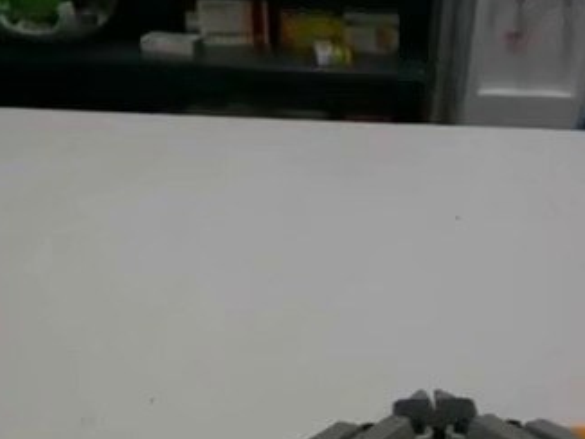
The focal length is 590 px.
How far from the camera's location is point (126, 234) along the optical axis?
32.4 centimetres

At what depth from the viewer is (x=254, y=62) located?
4.994 ft

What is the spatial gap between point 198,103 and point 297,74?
1.405 ft

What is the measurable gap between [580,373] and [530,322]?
0.034 metres

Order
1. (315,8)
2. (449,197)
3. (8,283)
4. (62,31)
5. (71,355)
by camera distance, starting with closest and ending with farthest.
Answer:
1. (71,355)
2. (8,283)
3. (449,197)
4. (62,31)
5. (315,8)

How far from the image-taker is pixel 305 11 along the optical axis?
163.8cm

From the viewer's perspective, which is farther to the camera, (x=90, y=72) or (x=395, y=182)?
(x=90, y=72)

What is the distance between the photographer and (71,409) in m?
0.230

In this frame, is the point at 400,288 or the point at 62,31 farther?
the point at 62,31

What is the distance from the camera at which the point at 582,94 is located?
1357 millimetres

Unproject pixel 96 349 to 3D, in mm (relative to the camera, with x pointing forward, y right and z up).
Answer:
(255, -78, -54)

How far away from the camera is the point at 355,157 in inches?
15.26

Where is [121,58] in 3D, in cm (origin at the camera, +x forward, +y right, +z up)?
(153.9, -39.6, 38.0)

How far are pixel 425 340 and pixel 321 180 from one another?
14.4 cm

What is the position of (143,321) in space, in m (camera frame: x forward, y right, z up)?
(0.267, -0.063, -0.044)

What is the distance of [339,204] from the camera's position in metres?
0.340

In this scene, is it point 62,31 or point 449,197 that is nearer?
point 449,197

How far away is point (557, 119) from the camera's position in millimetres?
1389

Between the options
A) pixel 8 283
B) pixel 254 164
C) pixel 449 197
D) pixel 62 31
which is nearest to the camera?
pixel 8 283

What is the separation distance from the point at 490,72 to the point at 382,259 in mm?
1204

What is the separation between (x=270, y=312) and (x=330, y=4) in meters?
1.536

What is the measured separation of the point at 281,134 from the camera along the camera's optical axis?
0.418 meters

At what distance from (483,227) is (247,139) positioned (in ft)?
0.569
